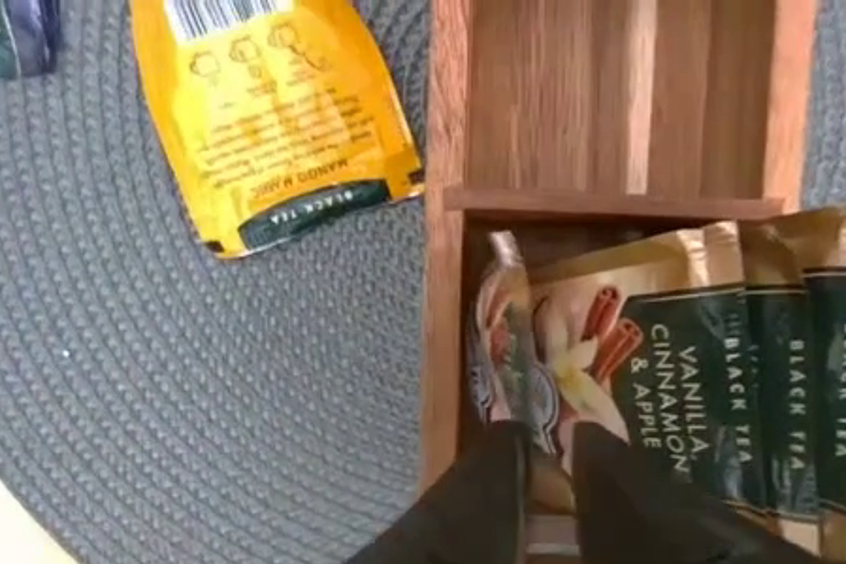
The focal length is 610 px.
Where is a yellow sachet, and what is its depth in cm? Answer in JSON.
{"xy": [272, 97], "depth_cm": 15.6}
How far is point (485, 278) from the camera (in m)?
0.135
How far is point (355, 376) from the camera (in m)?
0.181
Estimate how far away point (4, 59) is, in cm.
16.8
